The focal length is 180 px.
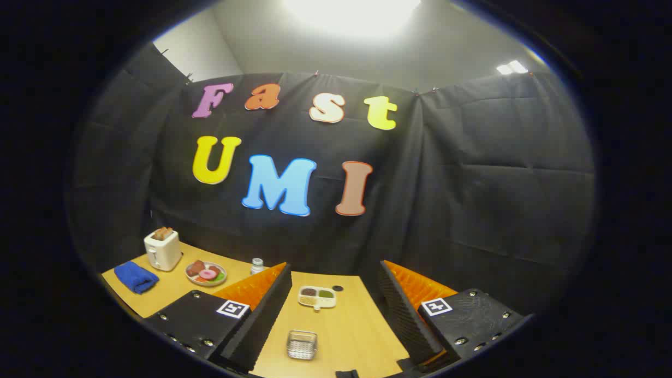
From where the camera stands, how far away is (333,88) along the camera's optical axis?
0.84m

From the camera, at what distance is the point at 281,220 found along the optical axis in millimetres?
801

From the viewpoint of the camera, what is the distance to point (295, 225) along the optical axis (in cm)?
80.5

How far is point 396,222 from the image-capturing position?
839 millimetres

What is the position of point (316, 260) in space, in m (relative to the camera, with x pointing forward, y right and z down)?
(0.811, -0.097, 0.404)

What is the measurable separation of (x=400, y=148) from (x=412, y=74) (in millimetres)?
703

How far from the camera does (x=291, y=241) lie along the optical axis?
80.3 centimetres

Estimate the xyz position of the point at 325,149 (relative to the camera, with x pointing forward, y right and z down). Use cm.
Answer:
(82.7, -4.9, -21.2)

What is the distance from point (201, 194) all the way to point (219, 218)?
0.18m

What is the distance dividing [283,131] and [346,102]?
37.1 centimetres

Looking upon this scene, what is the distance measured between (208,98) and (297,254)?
3.926 feet

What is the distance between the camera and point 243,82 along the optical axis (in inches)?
31.12

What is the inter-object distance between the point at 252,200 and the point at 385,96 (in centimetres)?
94.7

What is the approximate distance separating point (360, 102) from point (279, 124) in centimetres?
44.0

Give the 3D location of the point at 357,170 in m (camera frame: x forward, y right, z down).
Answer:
(0.838, 0.103, -0.103)

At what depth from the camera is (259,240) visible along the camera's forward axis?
0.79 metres

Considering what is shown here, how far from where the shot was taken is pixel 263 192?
2.603 feet

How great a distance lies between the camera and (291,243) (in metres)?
0.80
